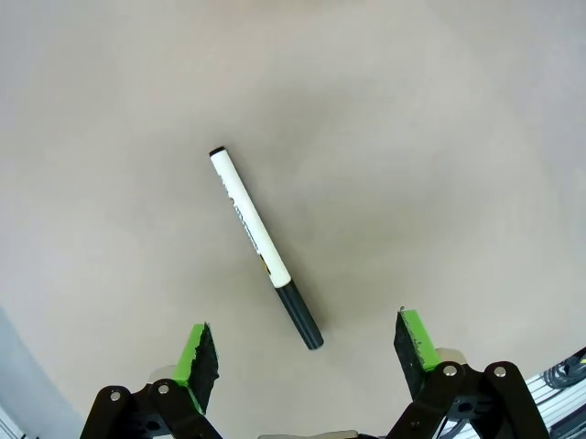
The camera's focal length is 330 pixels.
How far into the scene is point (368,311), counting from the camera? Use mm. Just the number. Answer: 210
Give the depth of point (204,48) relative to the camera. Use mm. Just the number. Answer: 169
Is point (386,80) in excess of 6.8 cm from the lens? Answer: Yes.
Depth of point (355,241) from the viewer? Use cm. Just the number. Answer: 19.6
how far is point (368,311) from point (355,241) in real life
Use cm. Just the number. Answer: 5.1
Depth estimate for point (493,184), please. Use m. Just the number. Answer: 0.177
